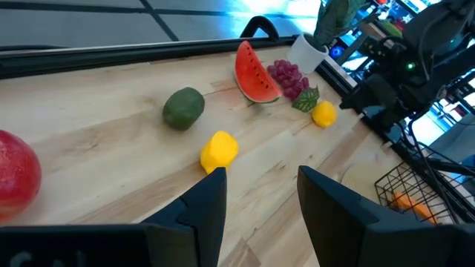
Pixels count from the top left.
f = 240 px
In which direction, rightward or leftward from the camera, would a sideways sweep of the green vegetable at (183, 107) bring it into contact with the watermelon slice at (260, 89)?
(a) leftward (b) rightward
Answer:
(b)
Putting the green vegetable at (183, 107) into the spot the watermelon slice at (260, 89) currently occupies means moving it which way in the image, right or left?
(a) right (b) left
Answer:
(a)
